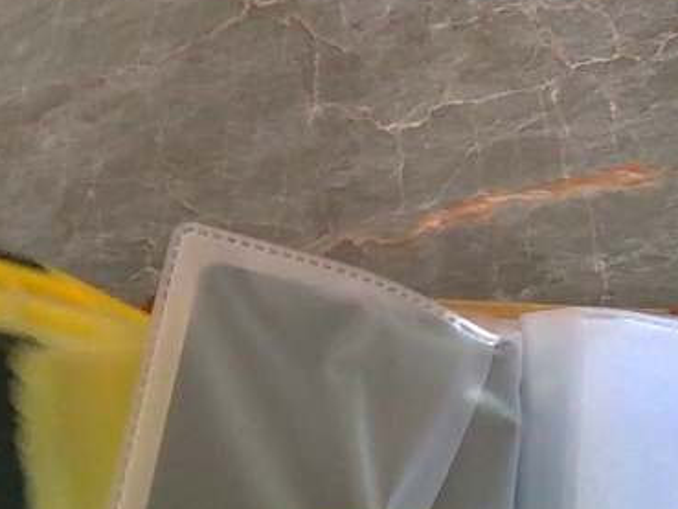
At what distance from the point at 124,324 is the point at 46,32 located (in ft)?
0.628

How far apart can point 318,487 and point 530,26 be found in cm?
12.8

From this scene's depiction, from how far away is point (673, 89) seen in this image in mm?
155

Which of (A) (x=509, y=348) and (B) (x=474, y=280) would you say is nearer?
(A) (x=509, y=348)

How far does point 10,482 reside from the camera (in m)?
0.091

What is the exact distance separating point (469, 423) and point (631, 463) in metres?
0.027

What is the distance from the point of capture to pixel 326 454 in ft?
0.336

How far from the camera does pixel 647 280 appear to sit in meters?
0.139

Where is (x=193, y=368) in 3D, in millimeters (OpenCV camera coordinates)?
(-21, 17, 105)

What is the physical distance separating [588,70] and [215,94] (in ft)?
0.348

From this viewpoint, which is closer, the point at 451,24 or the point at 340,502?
the point at 340,502

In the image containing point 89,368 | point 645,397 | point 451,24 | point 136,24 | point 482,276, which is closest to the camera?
point 89,368

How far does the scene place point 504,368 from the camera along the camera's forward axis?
0.122 meters

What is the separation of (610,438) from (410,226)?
0.231 ft

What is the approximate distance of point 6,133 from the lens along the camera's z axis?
0.821 ft

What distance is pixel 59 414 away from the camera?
9.2cm

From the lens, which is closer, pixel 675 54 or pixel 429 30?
pixel 675 54

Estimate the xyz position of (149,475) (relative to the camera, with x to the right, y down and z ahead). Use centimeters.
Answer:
(-2.6, 3.1, 9.9)

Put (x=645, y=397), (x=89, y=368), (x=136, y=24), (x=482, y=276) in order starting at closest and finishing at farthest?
(x=89, y=368), (x=645, y=397), (x=482, y=276), (x=136, y=24)

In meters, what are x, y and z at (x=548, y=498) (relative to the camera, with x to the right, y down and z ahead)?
(0.034, 0.040, 0.114)

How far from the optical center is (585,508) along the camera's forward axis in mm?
110

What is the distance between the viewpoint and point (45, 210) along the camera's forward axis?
225mm

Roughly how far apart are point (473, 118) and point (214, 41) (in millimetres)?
94
